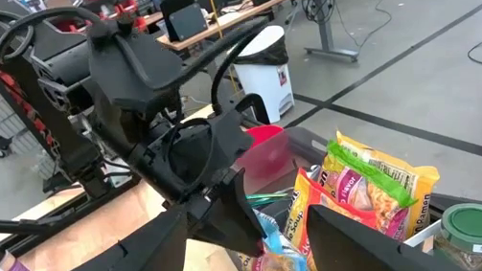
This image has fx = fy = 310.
to point at the green-lidded jar at <473, 237> how must the gripper move in left right and up down
Measure in centimetres. A rough figure will do. Write numbers in words.
Right by twenty centimetres; down by nine centimetres.

Straight-line distance, gripper fingertips to the packet at <418, 177> (centimetres)? A rough figure will do. Write numbers in words.
Twenty-five centimetres.

From the fingertips, how far forward (along the gripper axis) is the green-lidded jar at <473, 237> (centimetres)? A rough figure will do. Write numbers in words.
Twelve centimetres.

